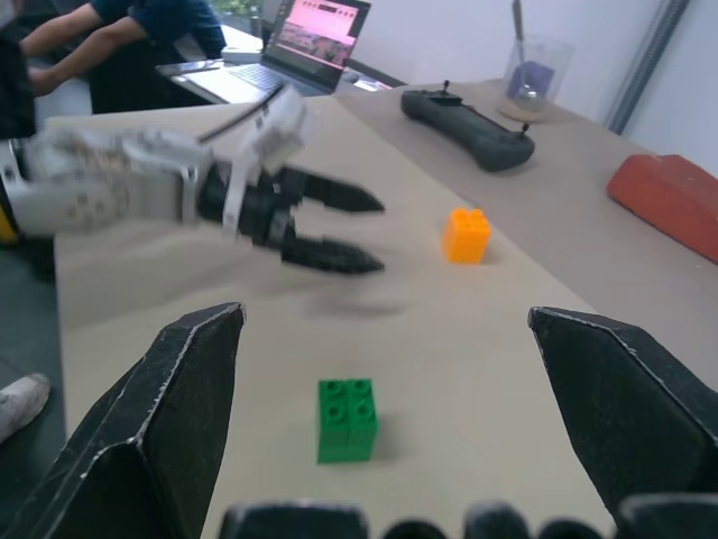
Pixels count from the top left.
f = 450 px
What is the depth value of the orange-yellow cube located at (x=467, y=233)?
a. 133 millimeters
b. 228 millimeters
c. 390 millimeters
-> c
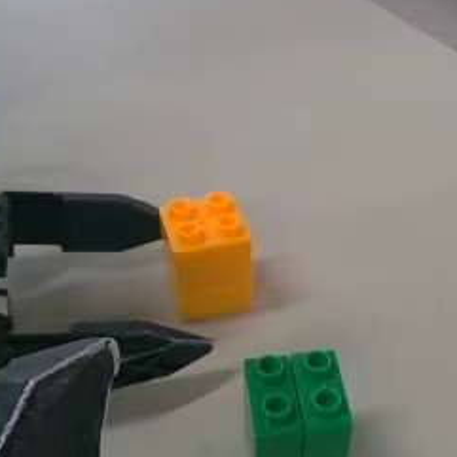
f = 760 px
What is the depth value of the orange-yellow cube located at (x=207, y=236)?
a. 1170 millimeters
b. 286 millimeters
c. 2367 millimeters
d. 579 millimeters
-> b
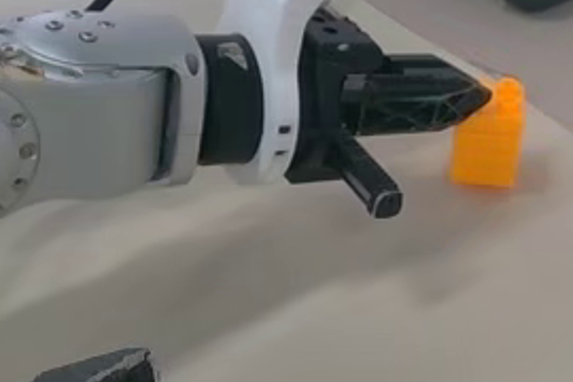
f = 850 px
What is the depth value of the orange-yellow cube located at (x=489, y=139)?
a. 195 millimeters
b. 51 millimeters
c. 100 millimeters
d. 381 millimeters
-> d
